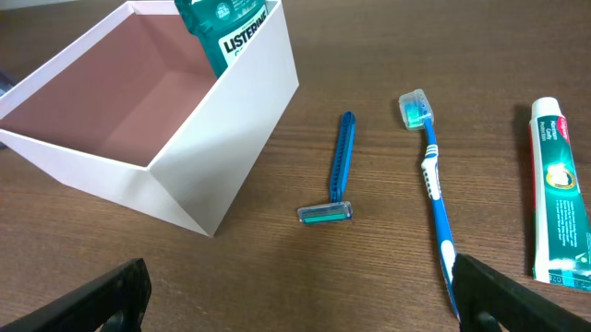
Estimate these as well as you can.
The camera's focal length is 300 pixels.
Pixel x=59, y=20 appears at a camera distance of 0.61 metres.
The estimated distance from pixel x=509, y=14 to pixel x=207, y=300 is 0.43 metres.
Pixel x=488, y=192 lies at a distance from pixel x=421, y=147 of about 0.06 metres.
